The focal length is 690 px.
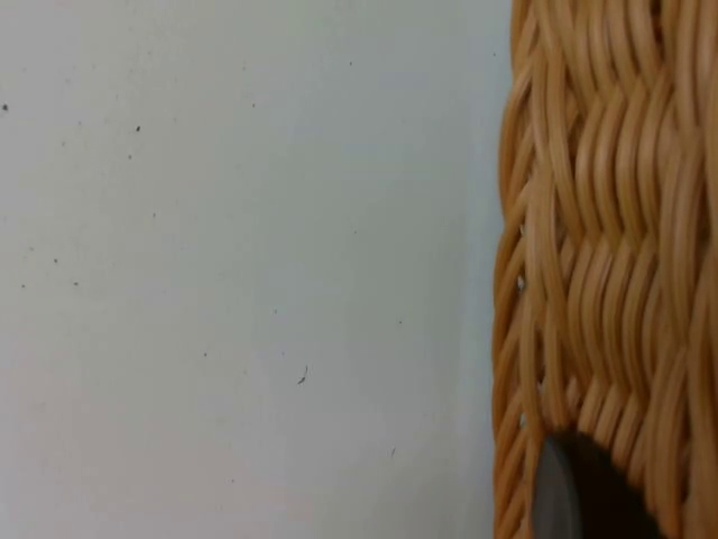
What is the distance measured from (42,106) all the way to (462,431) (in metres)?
0.179

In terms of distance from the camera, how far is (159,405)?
0.199 metres

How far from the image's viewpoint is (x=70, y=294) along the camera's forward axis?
183mm

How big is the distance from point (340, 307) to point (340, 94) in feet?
0.226

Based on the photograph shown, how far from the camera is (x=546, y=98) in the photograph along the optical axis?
5.65 inches

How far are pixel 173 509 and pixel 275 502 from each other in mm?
33

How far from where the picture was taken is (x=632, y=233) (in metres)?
0.126

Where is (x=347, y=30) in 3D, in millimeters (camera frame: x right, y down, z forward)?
(-5, -80, 221)

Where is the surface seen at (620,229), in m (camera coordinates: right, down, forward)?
(0.048, -0.010, 0.129)

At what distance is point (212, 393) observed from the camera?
20.7 centimetres

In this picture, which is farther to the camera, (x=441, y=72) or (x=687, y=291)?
(x=441, y=72)

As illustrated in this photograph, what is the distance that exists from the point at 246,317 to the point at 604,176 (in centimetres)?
11.9

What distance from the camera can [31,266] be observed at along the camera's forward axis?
178 mm

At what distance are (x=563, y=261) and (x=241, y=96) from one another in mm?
110

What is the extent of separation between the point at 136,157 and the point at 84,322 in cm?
4.7

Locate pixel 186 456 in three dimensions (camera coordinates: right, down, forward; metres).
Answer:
(-0.052, 0.052, 0.205)

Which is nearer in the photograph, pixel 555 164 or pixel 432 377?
pixel 555 164

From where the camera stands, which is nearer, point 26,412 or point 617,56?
point 617,56

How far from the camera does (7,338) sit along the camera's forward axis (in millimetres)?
176

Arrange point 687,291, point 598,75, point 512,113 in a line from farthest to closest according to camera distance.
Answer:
point 512,113 → point 598,75 → point 687,291

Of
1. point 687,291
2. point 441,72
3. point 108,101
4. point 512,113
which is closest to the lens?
point 687,291

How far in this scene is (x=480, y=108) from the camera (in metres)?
0.254

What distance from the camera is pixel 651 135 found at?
4.74 inches
